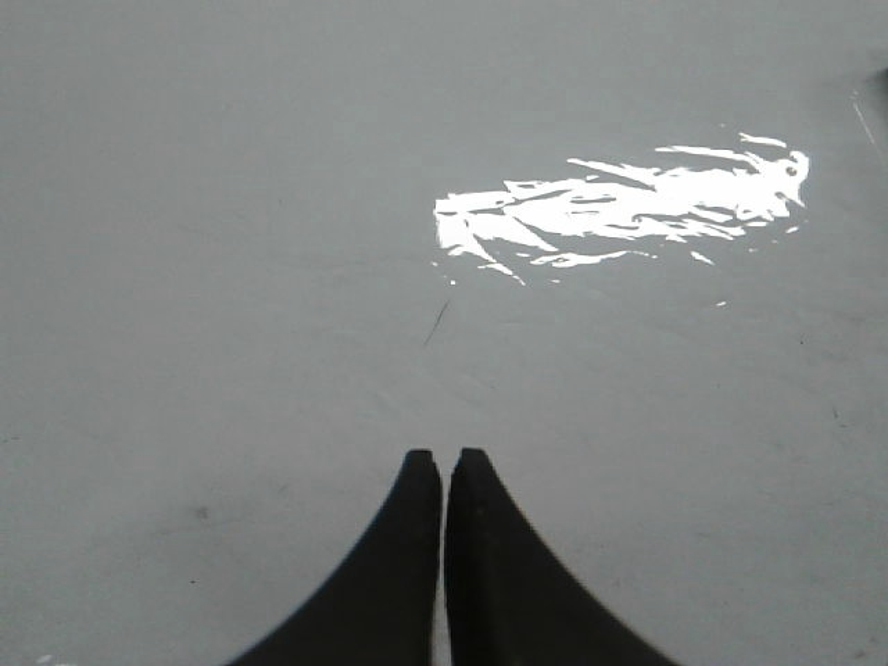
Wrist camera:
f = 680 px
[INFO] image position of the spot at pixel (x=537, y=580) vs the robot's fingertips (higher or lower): lower
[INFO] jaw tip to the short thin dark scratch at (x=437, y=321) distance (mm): 105
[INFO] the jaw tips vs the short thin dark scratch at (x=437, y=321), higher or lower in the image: lower
